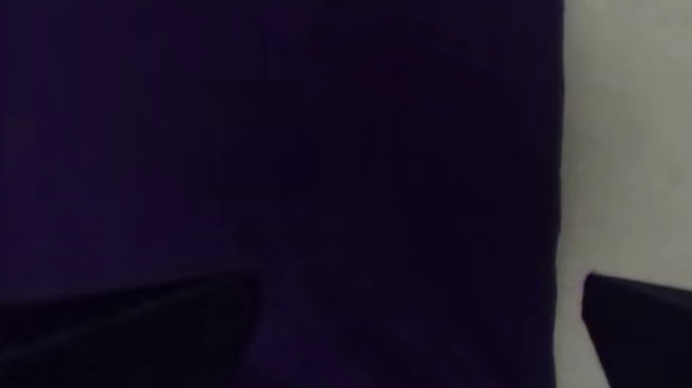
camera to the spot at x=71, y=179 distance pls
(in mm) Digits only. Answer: 179
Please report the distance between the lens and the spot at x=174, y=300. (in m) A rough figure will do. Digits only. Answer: 0.08
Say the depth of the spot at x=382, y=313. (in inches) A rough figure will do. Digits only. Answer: 7
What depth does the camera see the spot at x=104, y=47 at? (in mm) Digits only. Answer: 172
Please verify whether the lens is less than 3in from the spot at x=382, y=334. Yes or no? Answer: No.
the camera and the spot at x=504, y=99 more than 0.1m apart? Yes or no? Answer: Yes.
